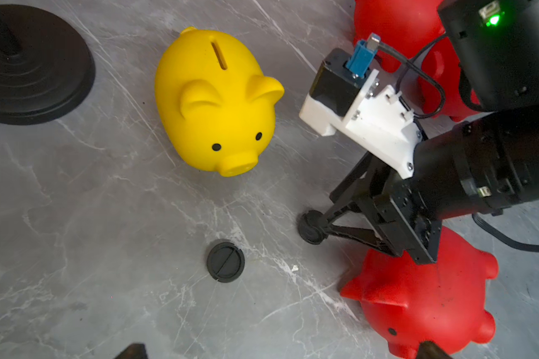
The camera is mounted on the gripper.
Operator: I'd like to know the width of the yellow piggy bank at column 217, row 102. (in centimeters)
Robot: 10.0cm
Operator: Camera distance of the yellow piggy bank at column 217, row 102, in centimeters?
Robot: 20.1cm
